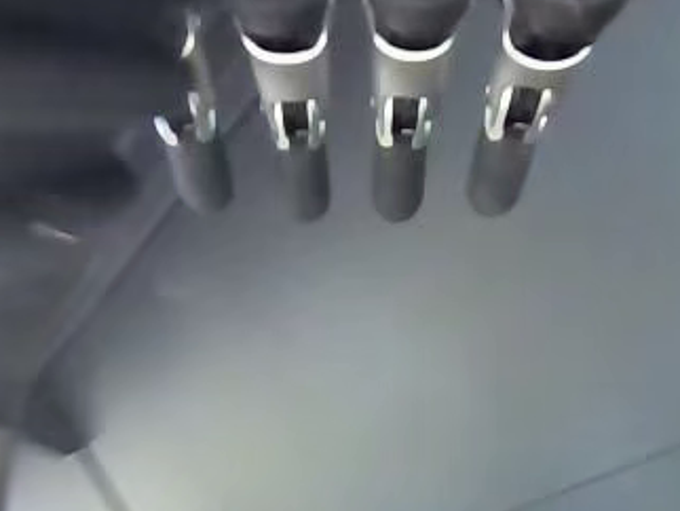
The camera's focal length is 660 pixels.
Operator: So how far away from us is point (x=678, y=495) in this picture? Tell me briefly.
Robot: I'd say 11.0 inches.
Operator: If I'm looking through this camera, how far away is point (x=43, y=408)? Tell me briefly.
Robot: 20.8 inches or so.
Operator: Distance of point (x=516, y=507) from the lens? Tell me briefly.
Robot: That's 12.5 inches.
Operator: Estimate the true distance between point (x=51, y=300) and point (x=93, y=368). Tell me briefly.
Robot: It comes to 15.8 inches.
Operator: Distance between point (x=678, y=495) and point (x=516, y=507) please
Tell me briefly.
Robot: Just about 2.9 inches.
Operator: Which of the two, point (x=93, y=368) or point (x=51, y=300), is further from the camera? Tell me briefly.
Robot: That would be point (x=93, y=368).
